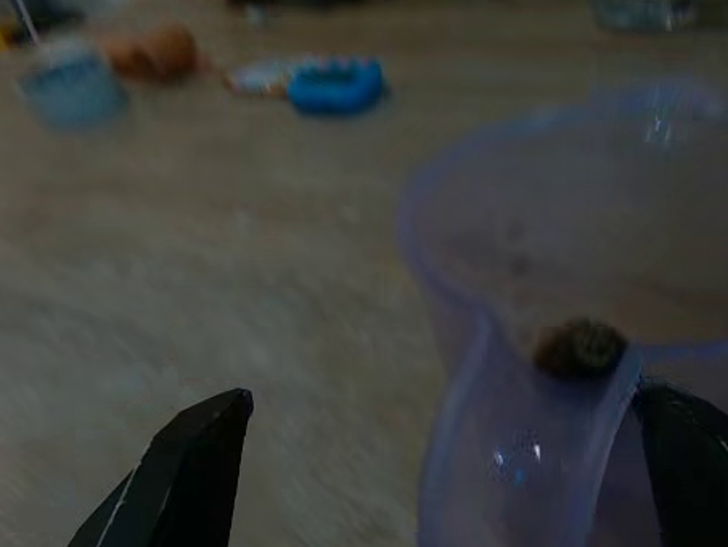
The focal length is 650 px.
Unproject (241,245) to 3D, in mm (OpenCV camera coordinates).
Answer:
(-66, -15, 354)

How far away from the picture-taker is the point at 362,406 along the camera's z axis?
0.243 meters

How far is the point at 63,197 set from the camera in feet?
1.470

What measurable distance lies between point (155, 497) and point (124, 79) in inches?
24.68

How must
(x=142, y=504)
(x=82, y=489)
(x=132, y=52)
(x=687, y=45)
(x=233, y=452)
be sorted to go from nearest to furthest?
(x=142, y=504) < (x=233, y=452) < (x=82, y=489) < (x=687, y=45) < (x=132, y=52)

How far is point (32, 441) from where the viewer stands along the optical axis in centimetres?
26.3

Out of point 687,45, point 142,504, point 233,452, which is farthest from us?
point 687,45

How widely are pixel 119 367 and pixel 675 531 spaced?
9.91 inches

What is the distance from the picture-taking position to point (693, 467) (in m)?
0.087

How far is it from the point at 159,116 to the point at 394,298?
33.6cm

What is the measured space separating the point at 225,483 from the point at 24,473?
192mm

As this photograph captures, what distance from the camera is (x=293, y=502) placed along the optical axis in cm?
21.4

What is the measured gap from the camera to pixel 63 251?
15.24 inches

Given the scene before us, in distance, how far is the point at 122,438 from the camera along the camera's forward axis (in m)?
0.254

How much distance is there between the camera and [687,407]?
0.304 feet

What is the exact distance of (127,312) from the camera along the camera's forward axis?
1.058 ft

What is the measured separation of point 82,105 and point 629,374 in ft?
1.827

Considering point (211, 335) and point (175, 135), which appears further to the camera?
point (175, 135)

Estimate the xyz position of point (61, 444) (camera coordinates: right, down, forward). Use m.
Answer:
(-0.119, 0.067, 0.258)

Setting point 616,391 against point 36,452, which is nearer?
point 616,391

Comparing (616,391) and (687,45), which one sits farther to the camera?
(687,45)

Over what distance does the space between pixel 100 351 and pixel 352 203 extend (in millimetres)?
152

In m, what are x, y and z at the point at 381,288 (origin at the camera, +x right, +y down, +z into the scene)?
(0.008, 0.007, 0.298)
